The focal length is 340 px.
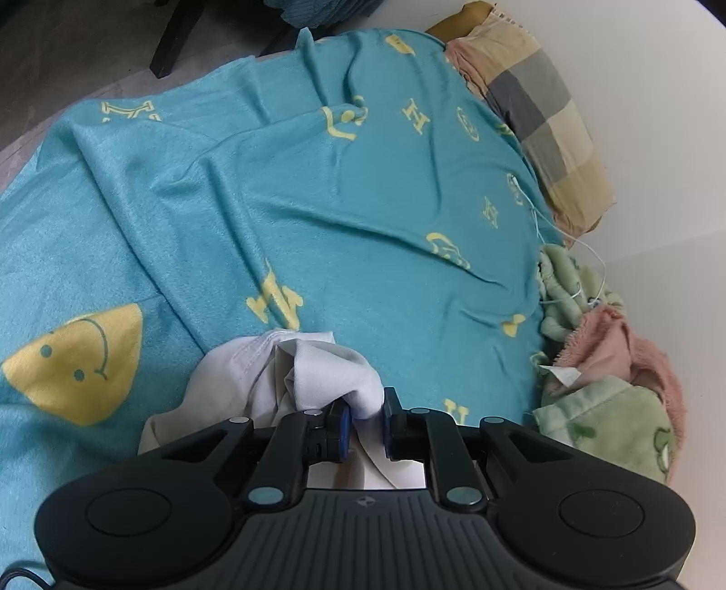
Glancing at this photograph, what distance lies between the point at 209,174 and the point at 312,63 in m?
0.204

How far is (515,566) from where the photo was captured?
1.56 inches

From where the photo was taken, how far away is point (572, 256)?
0.711 meters

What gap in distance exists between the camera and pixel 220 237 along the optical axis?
0.570ft

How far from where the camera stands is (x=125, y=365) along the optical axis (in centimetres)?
12.3

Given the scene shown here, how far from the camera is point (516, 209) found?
603mm

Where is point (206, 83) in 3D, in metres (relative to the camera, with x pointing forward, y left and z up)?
(0.197, 0.125, 0.183)

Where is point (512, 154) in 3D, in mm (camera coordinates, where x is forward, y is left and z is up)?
(658, -334, 372)

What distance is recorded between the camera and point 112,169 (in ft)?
0.399

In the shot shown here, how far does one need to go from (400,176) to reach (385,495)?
321 millimetres

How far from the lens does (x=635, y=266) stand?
3.468 feet

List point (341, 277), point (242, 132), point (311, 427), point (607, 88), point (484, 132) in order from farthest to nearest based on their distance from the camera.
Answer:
point (607, 88), point (484, 132), point (341, 277), point (242, 132), point (311, 427)

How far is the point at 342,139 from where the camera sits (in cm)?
25.5

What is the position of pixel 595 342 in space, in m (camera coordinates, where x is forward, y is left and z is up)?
(0.530, -0.430, -0.049)

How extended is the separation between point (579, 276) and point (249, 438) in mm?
803

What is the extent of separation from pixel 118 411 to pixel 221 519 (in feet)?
0.357

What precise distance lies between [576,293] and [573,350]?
156 mm

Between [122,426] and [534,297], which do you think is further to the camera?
[534,297]

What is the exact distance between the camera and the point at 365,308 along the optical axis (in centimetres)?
24.9

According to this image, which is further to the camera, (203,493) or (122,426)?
(122,426)

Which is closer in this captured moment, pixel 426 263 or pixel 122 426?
pixel 122 426

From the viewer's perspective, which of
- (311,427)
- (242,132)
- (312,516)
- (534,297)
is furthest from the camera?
(534,297)

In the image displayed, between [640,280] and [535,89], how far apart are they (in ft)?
2.798
